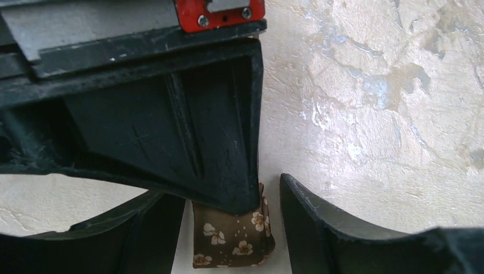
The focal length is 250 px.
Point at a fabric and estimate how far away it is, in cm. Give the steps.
Pixel: (234, 244)
Opposite edges: (194, 228), (269, 224)
Apparent size = sqrt((269 - 194)^2 + (228 - 224)^2) = 75 px
Physical size ≈ 3.9 cm
Distance = focal length * physical size / apparent size = 250 * 3.9 / 75 = 13.0 cm
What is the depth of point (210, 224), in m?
0.122
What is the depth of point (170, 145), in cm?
8.0
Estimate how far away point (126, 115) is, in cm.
7.0
